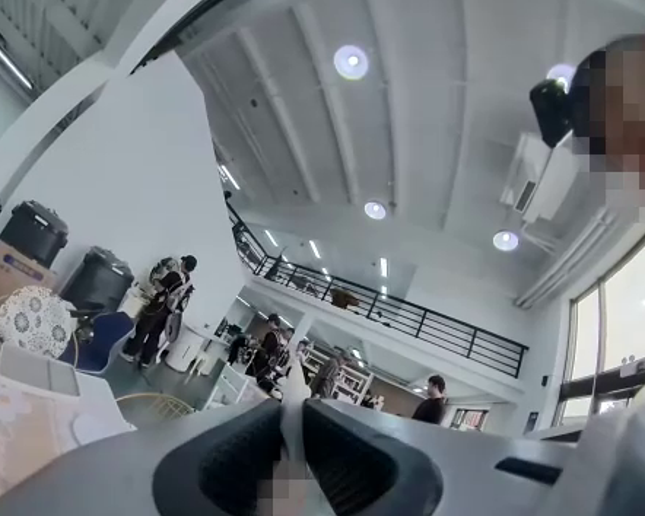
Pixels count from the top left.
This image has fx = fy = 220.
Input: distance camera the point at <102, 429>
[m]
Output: 0.35
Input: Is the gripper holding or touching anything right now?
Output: Something pale and narrow shows between the fingers, but I can't tell what it is or whether it's being gripped.
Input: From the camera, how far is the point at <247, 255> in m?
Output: 6.76
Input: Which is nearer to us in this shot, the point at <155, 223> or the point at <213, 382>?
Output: point at <155, 223>
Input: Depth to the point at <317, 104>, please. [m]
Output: 4.92
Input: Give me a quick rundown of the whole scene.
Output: It's a tilted wide-angle view of a large white indoor space with a high ceiling, round ceiling lights and an upper level behind a black railing. Several people are standing around on the lower floor, with black bins or cases, a chair and other clutter on the left. Tall windows are on the right, and the dark gripper fingers are at the bottom of the frame.
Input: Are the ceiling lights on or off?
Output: The ceiling lights are on.
